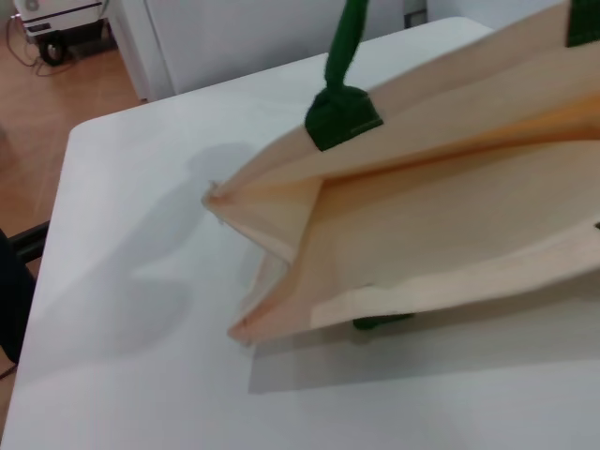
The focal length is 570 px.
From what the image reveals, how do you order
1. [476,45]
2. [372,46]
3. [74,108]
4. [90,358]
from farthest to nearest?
[74,108] → [372,46] → [90,358] → [476,45]

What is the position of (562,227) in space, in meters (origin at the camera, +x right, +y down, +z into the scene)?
(0.154, 0.001, 0.344)

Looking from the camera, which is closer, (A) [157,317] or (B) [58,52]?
(A) [157,317]

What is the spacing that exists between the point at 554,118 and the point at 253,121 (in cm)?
35.7

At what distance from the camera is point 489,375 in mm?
320

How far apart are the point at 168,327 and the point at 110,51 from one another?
3.283m

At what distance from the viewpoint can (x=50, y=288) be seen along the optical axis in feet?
1.560

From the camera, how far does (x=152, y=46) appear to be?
2.653 feet

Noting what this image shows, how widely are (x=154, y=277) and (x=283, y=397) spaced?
174 millimetres

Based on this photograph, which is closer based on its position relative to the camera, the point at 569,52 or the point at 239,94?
the point at 569,52

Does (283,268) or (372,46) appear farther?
(372,46)

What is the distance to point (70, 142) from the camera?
727 mm

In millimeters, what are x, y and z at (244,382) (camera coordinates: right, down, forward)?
(-38, 96, 352)

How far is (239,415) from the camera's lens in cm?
33.2

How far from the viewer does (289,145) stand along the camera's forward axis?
30.9cm

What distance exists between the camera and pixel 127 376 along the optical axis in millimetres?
377

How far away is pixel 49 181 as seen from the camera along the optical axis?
207.2 centimetres

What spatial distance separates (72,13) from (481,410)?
3.121 meters

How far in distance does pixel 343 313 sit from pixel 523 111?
176 millimetres

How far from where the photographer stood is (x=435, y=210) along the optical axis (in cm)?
39.5

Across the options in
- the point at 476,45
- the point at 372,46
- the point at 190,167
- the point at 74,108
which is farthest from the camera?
the point at 74,108

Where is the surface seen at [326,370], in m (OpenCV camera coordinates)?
(0.012, 0.088, 0.345)

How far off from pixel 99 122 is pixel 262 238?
53.7 cm
